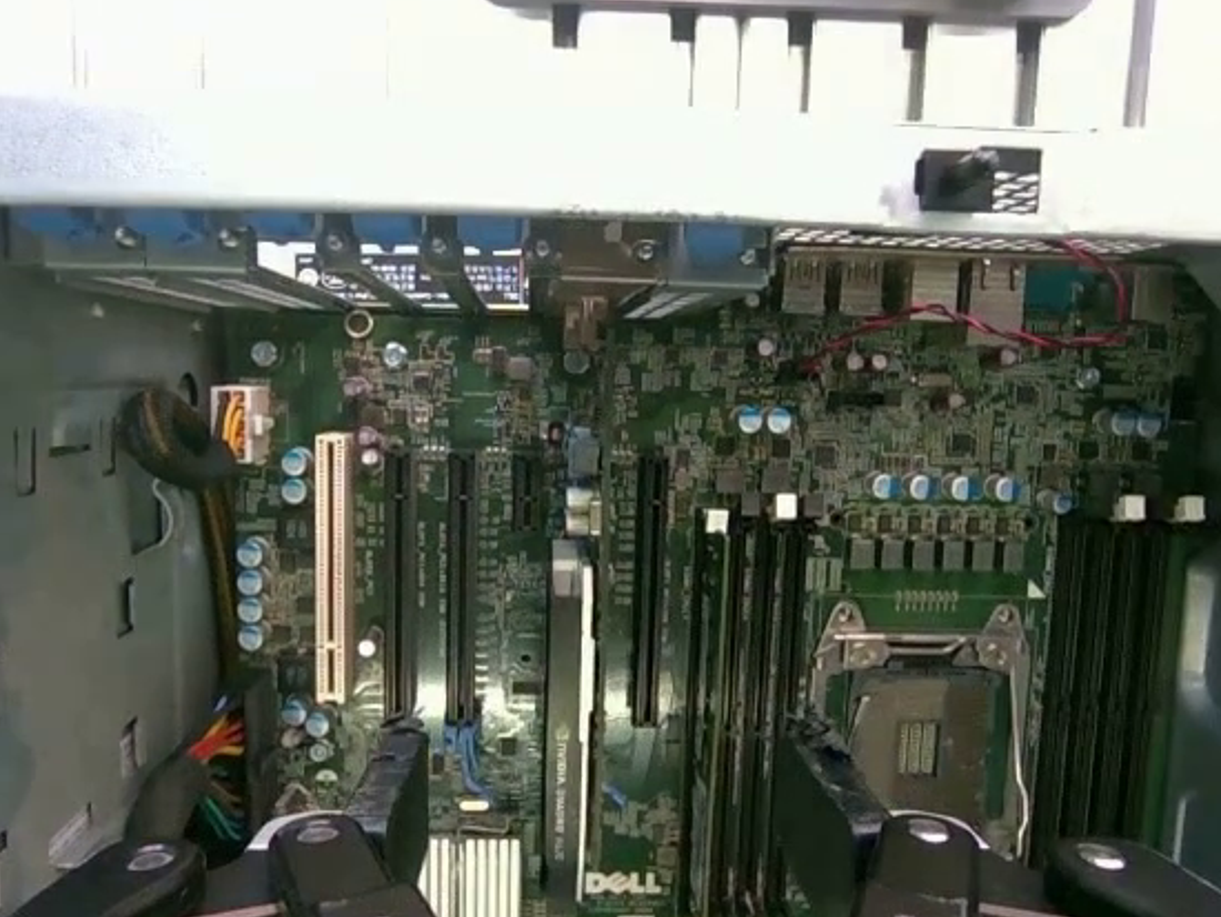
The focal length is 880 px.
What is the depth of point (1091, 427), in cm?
29.2
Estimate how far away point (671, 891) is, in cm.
30.3
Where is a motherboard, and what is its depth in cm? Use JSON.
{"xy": [620, 549], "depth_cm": 29.0}
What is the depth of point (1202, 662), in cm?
29.5
